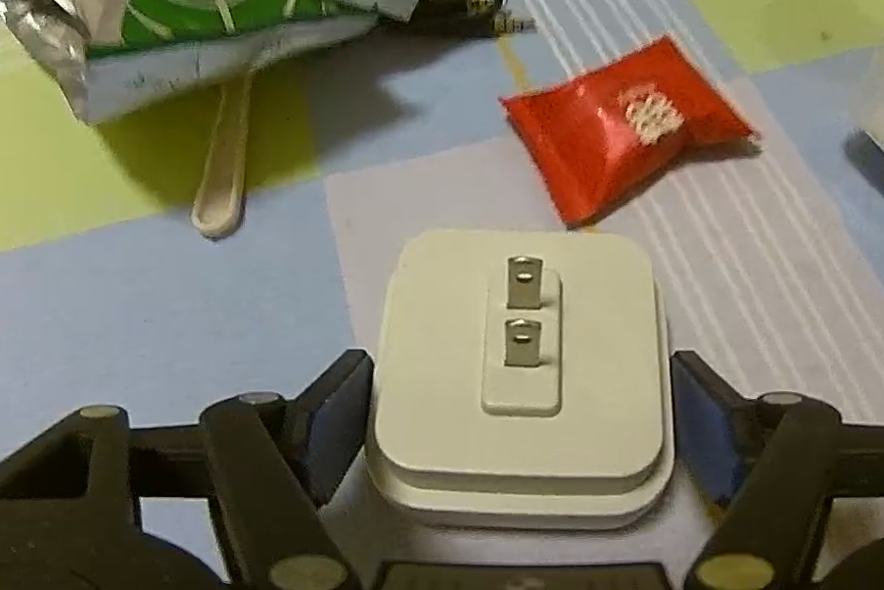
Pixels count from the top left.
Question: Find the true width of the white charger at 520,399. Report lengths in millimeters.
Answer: 56 mm or so.

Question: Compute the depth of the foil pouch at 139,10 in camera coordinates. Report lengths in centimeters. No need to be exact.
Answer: The foil pouch at 139,10 sits about 17 cm away.

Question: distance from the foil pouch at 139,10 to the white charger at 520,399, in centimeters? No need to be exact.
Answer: They're about 14 cm apart.

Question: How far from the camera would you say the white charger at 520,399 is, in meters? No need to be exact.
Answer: Roughly 0.13 m from the viewpoint.

